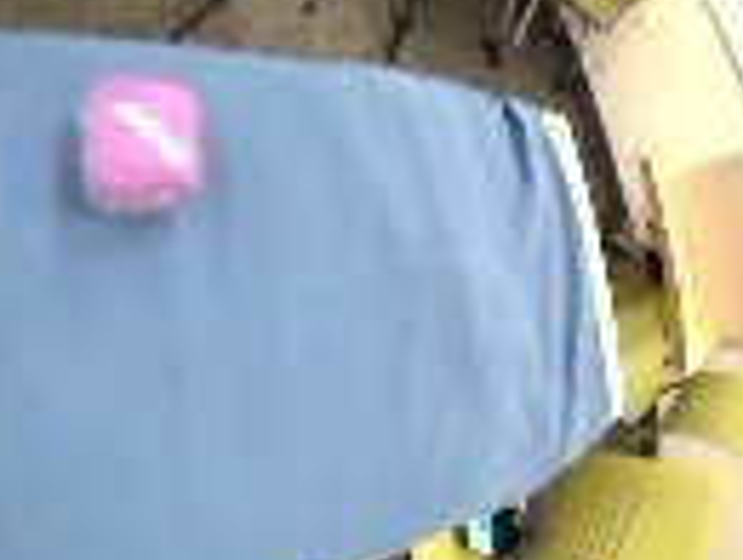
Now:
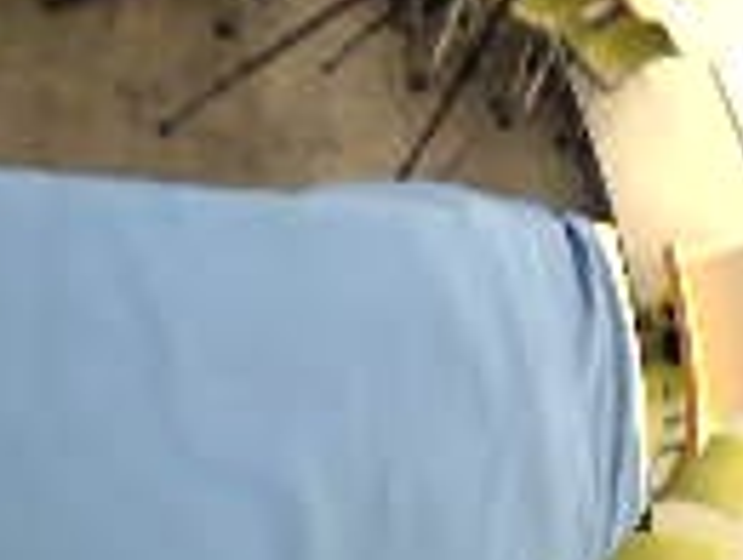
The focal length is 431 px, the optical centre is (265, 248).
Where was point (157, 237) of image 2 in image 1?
[71, 77]
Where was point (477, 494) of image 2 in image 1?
[386, 330]
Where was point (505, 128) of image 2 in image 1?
[496, 67]
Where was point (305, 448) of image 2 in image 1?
[191, 248]
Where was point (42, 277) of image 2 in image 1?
out of view
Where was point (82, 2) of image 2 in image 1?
out of view
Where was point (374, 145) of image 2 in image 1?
hidden
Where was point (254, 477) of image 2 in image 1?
[141, 266]
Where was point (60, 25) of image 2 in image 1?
out of view
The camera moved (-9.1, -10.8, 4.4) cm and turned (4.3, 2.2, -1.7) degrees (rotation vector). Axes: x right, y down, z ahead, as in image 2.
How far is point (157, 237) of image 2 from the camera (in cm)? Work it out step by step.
Match in image 1: (71, 77)
Lens distortion: too large to triangulate
Depth ≈ 26.2 cm
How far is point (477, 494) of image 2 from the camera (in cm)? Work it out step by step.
Match in image 1: (386, 330)
Lens distortion: too large to triangulate
Depth ≈ 30.8 cm
